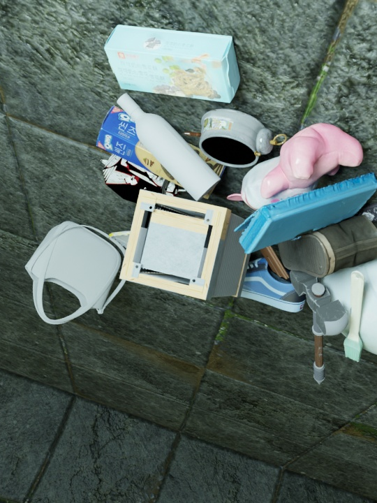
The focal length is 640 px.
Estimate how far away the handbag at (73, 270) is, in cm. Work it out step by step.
Edge pixels: (65, 221), (65, 323)
Physical size: about 22.5 cm
Size in pixels = 323 - 221 = 102 px
Depth = focal length * physical size / size in pixels = 640 * 22.5 / 102 = 141.2 cm
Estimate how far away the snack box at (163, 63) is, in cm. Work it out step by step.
Edge pixels: (107, 57), (239, 71)
Physical size: about 18.1 cm
Size in pixels = sqrt((239 - 107)^2 + (71 - 57)^2) = 133 px
Depth = focal length * physical size / size in pixels = 640 * 18.1 / 133 = 87.1 cm
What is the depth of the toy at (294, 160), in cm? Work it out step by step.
Edge pixels: (227, 199), (352, 136)
Physical size: about 21.0 cm
Size in pixels = sqrt((352 - 227)^2 + (199 - 136)^2) = 140 px
Depth = focal length * physical size / size in pixels = 640 * 21.0 / 140 = 96.0 cm
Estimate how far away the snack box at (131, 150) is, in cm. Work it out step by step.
Edge pixels: (106, 116), (219, 177)
Physical size: about 21.2 cm
Size in pixels = sqrt((219 - 106)^2 + (177 - 116)^2) = 128 px
Depth = focal length * physical size / size in pixels = 640 * 21.2 / 128 = 106.0 cm
